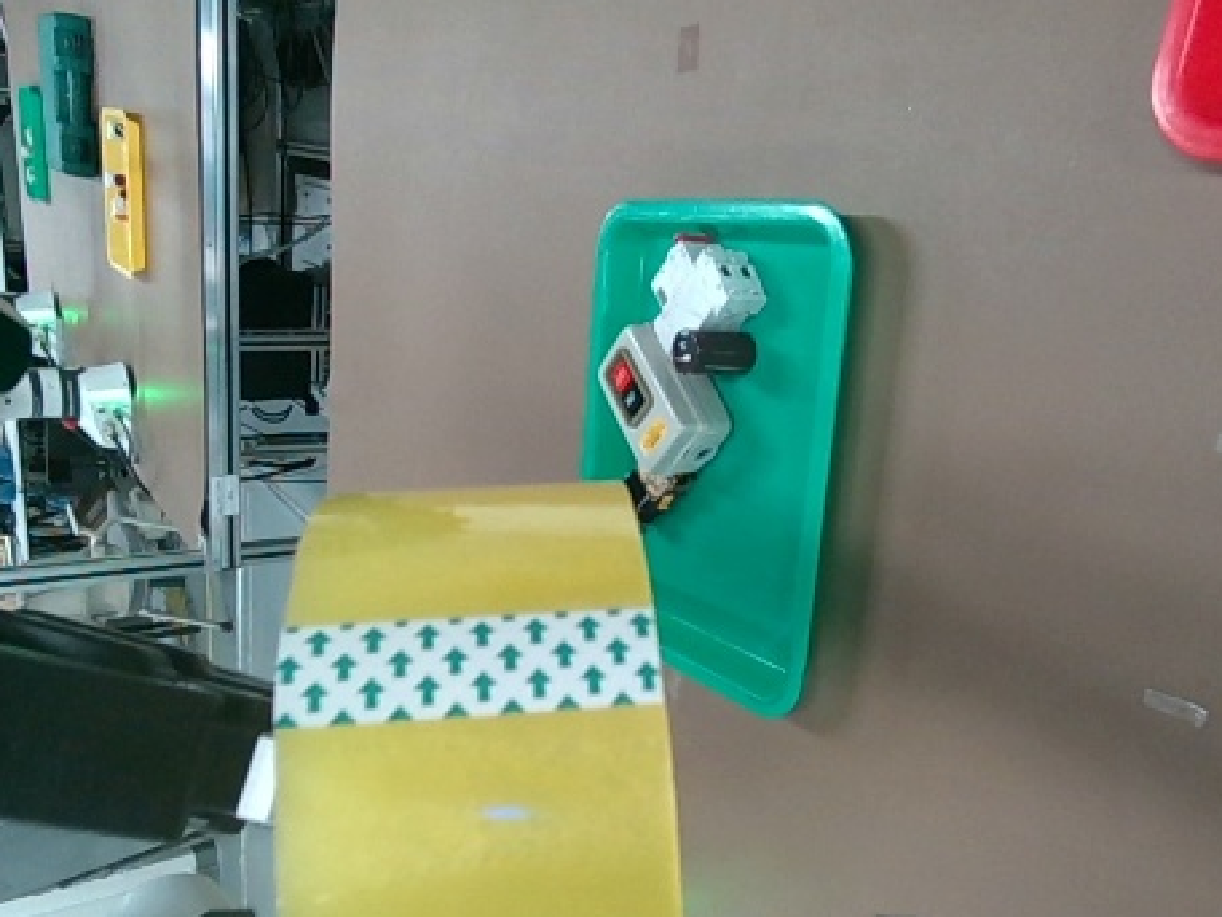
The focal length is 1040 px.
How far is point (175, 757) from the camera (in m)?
0.194
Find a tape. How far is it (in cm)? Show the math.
Location: (481, 851)
Edge pixels: (276, 844), (677, 821)
Size in pixels = sqrt((677 - 276)^2 + (844 - 821)^2) = 402 px
Physical size ≈ 5.2 cm
Distance = focal length * physical size / size in pixels = 1040 * 5.2 / 402 = 13.5 cm
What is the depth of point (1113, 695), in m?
0.530
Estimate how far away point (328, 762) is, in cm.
13.6
